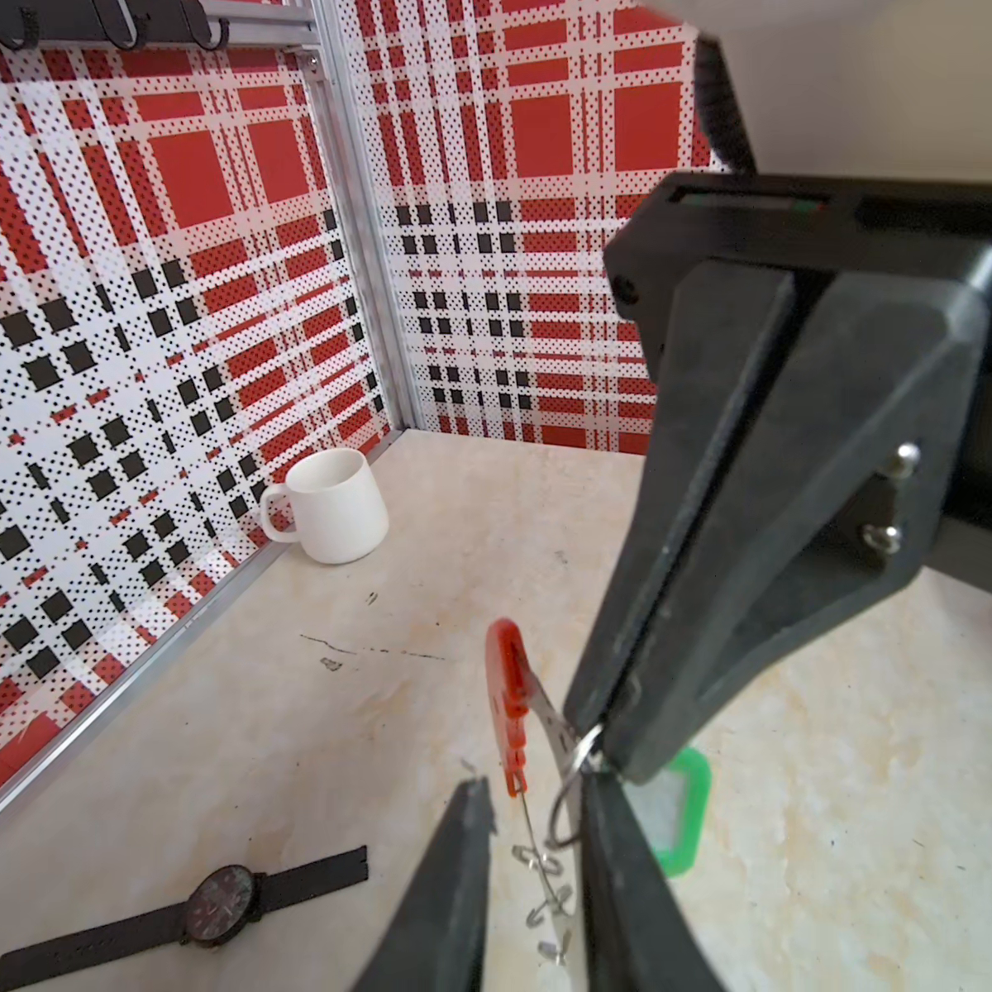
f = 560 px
How far do the arm's fingertips sit from the watch? About 0.363 metres.
